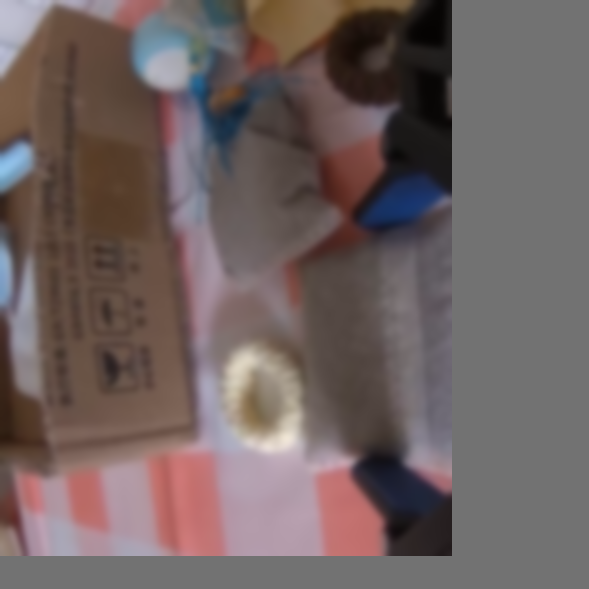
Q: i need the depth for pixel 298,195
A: 0.161 meters
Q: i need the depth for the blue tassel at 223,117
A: 0.183 meters
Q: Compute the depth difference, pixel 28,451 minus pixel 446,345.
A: 0.113 meters
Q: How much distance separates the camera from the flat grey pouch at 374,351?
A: 0.135 meters
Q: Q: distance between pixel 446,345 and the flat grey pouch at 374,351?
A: 0.024 meters
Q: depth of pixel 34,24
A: 0.418 meters
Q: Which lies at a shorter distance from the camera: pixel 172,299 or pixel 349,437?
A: Pixel 349,437
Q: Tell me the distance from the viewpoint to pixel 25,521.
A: 0.374 meters
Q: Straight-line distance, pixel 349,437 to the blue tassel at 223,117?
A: 0.132 meters
